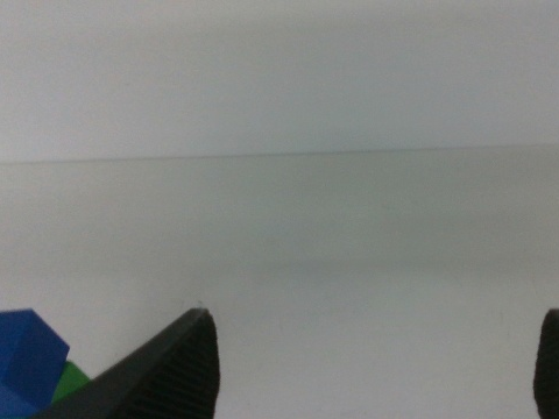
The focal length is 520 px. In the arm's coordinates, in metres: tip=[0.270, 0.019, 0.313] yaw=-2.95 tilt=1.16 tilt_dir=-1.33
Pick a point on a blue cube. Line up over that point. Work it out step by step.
Blue cube: pixel (19, 356)
Spot straight below the gripper: below the image
Offset right in the image: about -0.229 m
Offset up in the image: about 0.109 m
Image right, in the arm's axes = (cos(yaw), sin(yaw)) = (cos(-2.95), sin(-2.95)) = (-0.982, -0.190)
Image up, in the arm's axes = (-sin(yaw), cos(yaw)) = (0.190, -0.982)
Move = offset right * image right + offset up * image up = -0.229 * (-0.982, -0.190) + 0.109 * (0.190, -0.982) = (0.246, -0.064) m
New position = tip + move = (0.270, 0.019) + (0.246, -0.064) = (0.516, -0.045) m
Distance to move = sqrt(0.246^2 + (-0.064)^2) = 0.254 m
Lined up before moving (within 0.02 m)? 0.254 >= 0.02, so no
